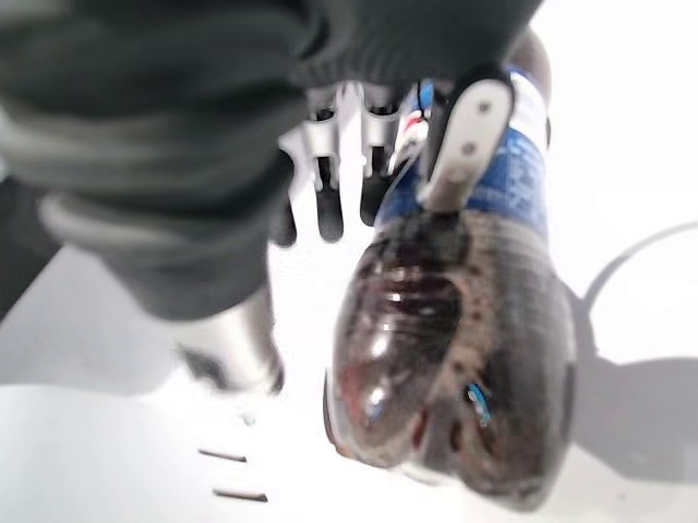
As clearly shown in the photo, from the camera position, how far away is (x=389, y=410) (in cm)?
8.9

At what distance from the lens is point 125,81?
4.2 centimetres

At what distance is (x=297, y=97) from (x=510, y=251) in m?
0.08

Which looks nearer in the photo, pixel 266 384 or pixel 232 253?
pixel 232 253

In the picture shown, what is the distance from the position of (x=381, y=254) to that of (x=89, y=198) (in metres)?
0.08

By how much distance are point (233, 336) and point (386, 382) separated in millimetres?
42

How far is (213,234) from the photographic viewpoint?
0.185 feet

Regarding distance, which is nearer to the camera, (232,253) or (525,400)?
(232,253)

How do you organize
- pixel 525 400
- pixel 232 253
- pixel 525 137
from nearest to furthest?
pixel 232 253
pixel 525 400
pixel 525 137

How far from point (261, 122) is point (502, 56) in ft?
0.18

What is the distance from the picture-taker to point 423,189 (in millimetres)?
108

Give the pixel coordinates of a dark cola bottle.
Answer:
(458, 327)

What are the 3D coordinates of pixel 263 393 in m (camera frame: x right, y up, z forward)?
(-0.018, -0.031, 0.092)

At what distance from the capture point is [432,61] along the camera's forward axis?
7.0cm

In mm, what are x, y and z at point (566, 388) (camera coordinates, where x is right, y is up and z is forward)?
(64, -30, 95)

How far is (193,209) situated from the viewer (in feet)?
0.18

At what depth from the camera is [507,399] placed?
3.33 inches

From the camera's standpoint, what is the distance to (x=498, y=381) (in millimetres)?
85
